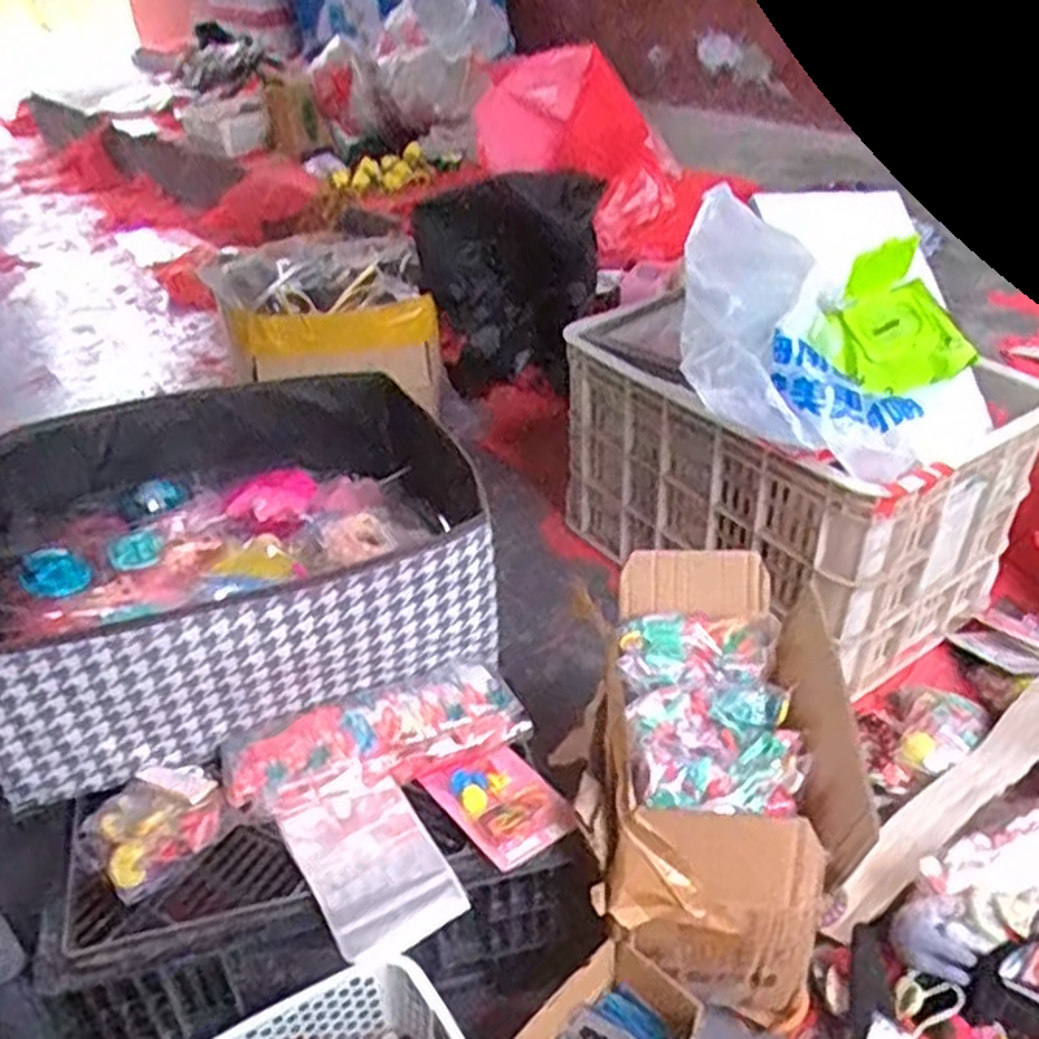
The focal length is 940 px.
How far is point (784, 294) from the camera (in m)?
0.863
